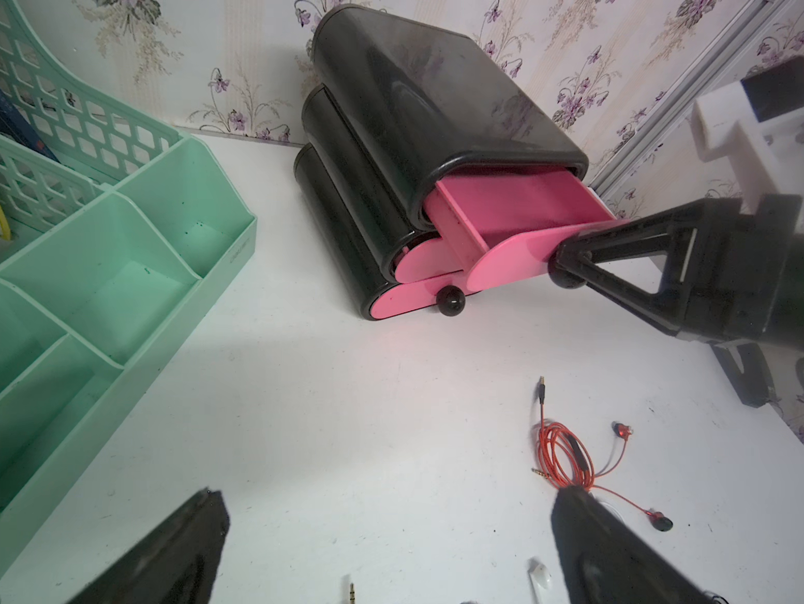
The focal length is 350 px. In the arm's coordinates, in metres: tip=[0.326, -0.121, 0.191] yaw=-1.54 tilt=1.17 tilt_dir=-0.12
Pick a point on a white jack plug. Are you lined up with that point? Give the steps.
White jack plug: at (351, 594)
Going straight down, the gripper lands at: (294, 563)
Error right in the image ~ 0.040 m
Error up in the image ~ -0.015 m
Image right, in the arm's axes = (cos(yaw), sin(yaw)) = (cos(-1.54), sin(-1.54)) = (0.031, -1.000)
Image up, in the arm's axes = (-sin(yaw), cos(yaw)) = (1.000, 0.031)
Move = error right * image right + error up * image up = 0.040 * (0.031, -1.000) + (-0.015) * (1.000, 0.031) = (-0.014, -0.040) m
Goal = tip + move = (0.326, -0.121) + (-0.014, -0.040) = (0.312, -0.161) m
Distance to move = sqrt((-0.014)**2 + (-0.040)**2) = 0.042 m
Lined up (within 0.02 m)? 0.042 >= 0.02, so no
